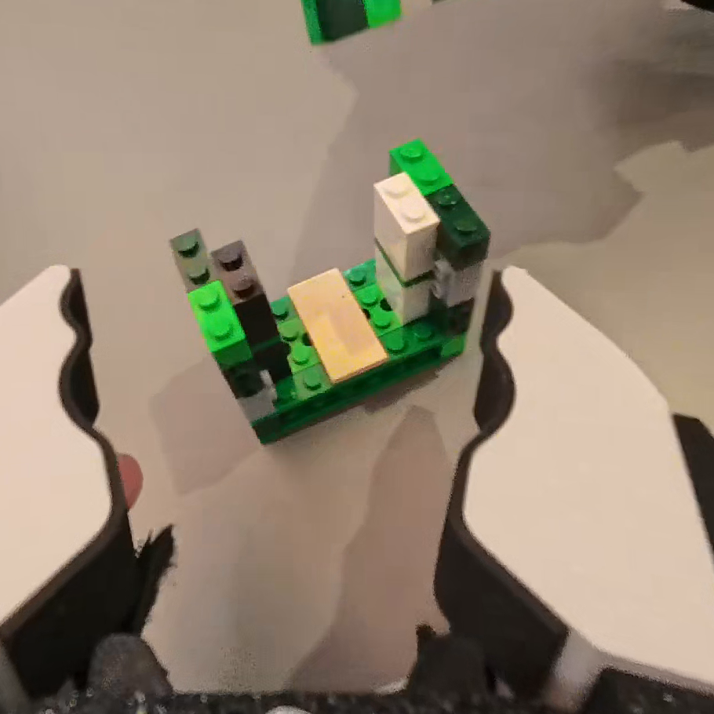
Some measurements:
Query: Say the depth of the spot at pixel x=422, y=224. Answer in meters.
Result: around 0.135 m
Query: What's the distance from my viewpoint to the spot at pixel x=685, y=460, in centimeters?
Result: around 8.8 cm
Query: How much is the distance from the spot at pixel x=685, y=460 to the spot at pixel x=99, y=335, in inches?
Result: around 6.6 in
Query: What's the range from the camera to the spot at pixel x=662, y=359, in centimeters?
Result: around 18.7 cm
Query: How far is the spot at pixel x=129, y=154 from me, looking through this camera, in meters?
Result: around 0.230 m
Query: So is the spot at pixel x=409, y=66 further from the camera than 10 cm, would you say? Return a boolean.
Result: true
